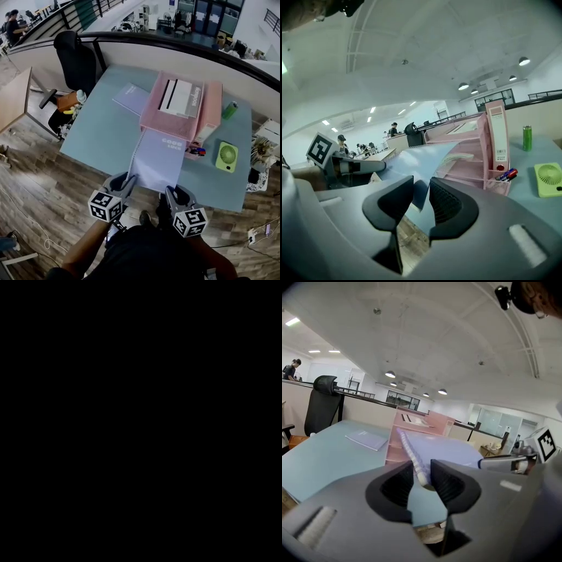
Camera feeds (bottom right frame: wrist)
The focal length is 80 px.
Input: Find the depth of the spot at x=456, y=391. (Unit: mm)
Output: 4633 mm.
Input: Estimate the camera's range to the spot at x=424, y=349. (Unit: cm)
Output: 261.9 cm.
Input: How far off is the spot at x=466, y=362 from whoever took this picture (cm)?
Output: 266.8 cm.
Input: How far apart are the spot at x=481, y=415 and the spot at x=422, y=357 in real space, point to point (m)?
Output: 4.862 m.
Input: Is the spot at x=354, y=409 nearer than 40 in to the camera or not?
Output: Yes.
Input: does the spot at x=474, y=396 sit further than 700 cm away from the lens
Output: No.
